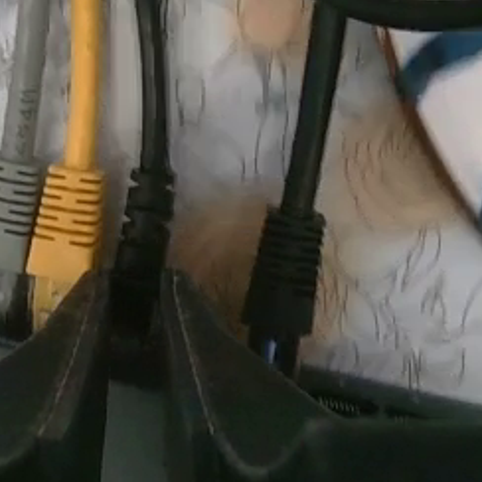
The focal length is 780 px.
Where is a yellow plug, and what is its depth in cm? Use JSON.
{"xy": [60, 255], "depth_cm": 14.9}
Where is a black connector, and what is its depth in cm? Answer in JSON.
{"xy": [281, 301], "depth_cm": 14.0}
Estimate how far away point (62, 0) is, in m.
0.15
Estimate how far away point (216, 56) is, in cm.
14.9
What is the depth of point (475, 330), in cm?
14.9
